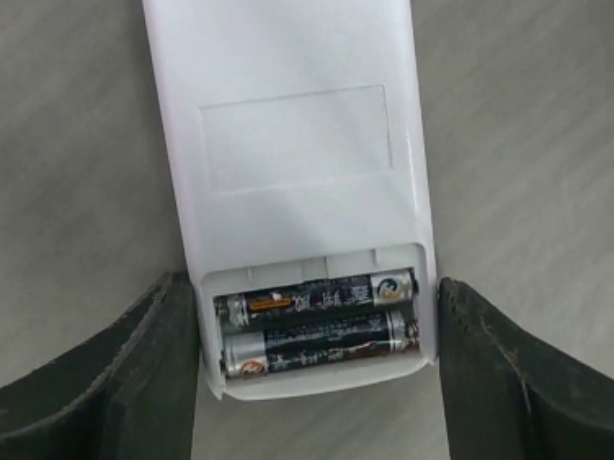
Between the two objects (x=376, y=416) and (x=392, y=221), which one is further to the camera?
(x=376, y=416)

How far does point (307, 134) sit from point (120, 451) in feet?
0.232

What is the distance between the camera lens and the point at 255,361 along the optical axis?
0.458 feet

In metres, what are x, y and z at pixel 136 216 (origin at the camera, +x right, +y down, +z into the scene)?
(-0.039, -0.003, 0.150)

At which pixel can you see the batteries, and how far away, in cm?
(311, 345), 13.9 cm

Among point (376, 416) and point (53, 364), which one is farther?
point (376, 416)

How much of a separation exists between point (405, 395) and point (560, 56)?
92 mm

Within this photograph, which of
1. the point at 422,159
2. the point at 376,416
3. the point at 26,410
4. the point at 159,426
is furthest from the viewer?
the point at 376,416

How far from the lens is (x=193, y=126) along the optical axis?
0.427ft

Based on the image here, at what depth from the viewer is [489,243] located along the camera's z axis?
0.518 ft

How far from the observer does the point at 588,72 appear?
5.95 inches

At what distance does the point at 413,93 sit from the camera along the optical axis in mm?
131

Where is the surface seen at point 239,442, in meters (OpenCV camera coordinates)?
(-0.017, 0.054, 0.163)

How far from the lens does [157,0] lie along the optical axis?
0.412 feet

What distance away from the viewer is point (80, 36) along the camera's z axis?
14.1 cm

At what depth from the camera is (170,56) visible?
12.7 centimetres

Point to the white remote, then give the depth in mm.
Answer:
[286,35], 127 mm

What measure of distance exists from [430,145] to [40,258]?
9.5 centimetres

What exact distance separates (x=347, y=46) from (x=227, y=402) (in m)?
0.090
